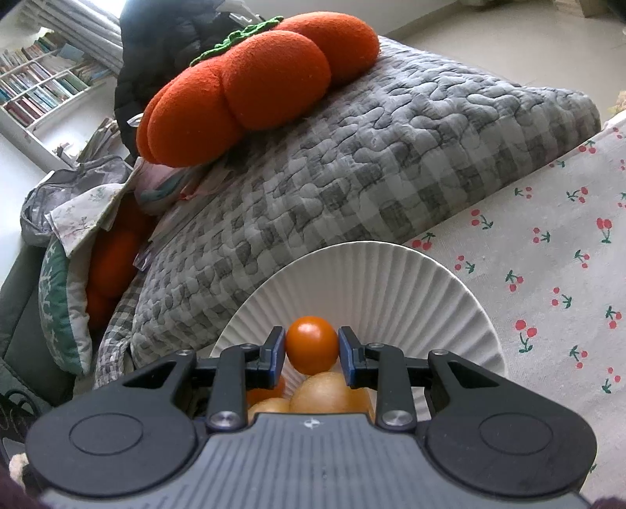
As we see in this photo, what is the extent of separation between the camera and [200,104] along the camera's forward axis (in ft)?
0.82

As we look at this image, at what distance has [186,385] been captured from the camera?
74 millimetres

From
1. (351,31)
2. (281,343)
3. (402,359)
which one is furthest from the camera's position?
(351,31)

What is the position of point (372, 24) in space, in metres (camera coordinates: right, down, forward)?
(0.426, -1.671, 1.466)

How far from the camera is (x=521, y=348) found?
4.69 inches

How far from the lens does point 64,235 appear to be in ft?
1.31

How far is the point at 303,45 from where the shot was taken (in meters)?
0.23

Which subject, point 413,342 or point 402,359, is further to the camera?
point 413,342

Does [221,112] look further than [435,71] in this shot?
Yes

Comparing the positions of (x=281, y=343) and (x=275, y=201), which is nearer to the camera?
(x=281, y=343)

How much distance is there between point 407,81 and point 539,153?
124 mm

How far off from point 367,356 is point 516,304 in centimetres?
9.9

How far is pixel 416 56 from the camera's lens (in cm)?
24.5

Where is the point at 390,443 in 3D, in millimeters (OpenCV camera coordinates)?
(16, 35, 49)

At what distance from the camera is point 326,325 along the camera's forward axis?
0.451 ft

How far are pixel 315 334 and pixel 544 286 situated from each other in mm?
130

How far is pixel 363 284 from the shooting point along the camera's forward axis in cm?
16.9

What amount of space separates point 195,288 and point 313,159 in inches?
6.68

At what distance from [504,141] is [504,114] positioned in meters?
0.02

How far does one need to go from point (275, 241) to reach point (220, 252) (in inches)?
2.56

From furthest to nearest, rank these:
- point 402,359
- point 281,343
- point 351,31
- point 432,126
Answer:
point 351,31
point 432,126
point 281,343
point 402,359

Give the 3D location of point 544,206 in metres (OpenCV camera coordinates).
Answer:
(0.148, -0.038, 0.138)

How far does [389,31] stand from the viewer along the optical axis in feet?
4.92
